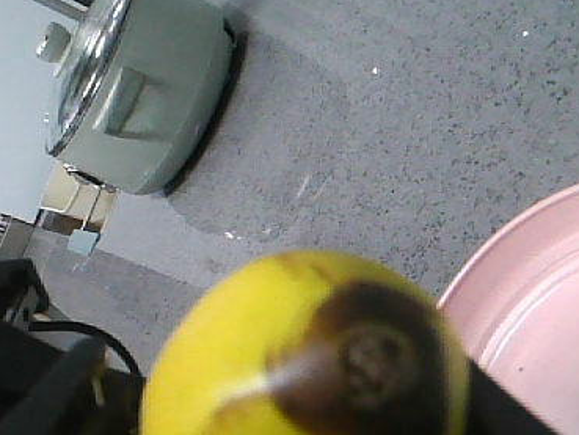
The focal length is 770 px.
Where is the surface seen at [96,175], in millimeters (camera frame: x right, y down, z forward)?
(-204, -45, 803)

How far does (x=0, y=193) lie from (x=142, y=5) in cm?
94.4

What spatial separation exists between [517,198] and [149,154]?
18.58 inches

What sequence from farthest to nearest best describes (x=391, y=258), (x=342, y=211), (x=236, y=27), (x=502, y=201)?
(x=236, y=27) → (x=342, y=211) → (x=391, y=258) → (x=502, y=201)

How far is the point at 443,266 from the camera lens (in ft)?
1.336

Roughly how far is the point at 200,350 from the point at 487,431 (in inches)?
1.16

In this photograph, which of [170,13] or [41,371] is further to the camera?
[170,13]

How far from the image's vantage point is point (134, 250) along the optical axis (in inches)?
35.08

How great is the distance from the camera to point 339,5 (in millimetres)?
660

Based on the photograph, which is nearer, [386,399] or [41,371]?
[386,399]

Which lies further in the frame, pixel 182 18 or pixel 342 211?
pixel 182 18

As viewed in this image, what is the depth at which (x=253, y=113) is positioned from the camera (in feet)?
2.406

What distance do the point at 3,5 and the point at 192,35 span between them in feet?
2.667

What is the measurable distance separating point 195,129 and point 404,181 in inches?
14.21

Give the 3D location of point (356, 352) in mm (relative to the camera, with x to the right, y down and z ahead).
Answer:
(6, 12, 72)

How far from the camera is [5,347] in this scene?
0.617 feet

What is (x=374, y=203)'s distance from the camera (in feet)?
1.597

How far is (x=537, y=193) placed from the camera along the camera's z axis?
14.52 inches

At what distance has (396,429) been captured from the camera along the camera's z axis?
72mm

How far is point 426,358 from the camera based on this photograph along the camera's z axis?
0.247 feet

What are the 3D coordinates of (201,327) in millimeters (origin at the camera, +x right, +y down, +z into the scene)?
(-10, 12, 84)

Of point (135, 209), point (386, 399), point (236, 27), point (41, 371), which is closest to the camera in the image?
point (386, 399)

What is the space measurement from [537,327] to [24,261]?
0.212 meters
